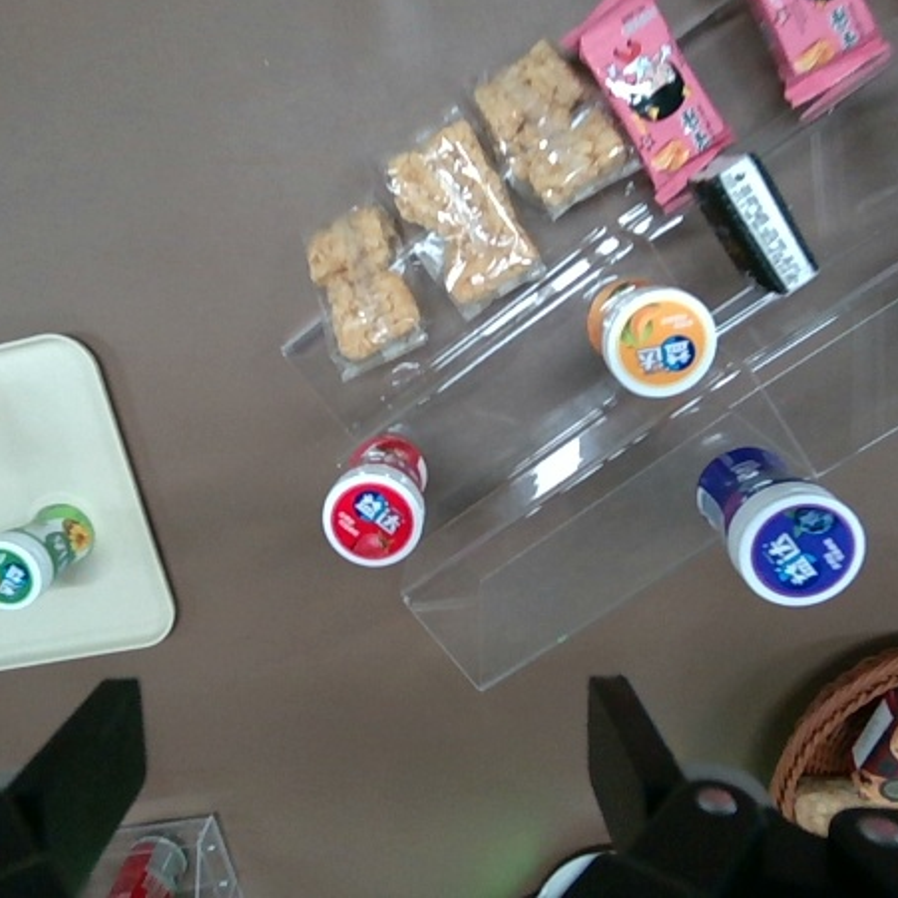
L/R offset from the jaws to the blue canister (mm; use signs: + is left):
-175
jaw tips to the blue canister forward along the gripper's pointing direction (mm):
184
